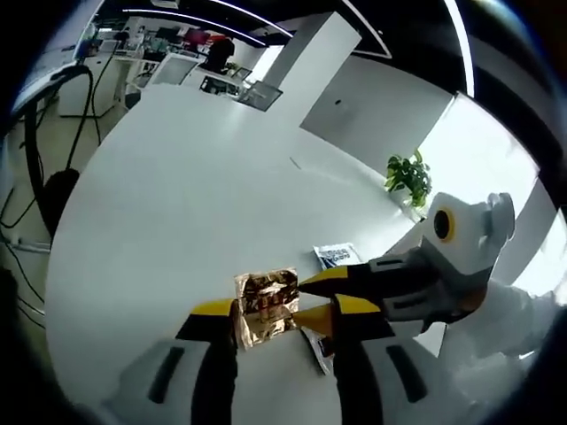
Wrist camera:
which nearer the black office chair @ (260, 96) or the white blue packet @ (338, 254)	white blue packet
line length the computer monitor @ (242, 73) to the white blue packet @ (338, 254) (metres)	3.86
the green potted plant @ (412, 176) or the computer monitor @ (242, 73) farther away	computer monitor
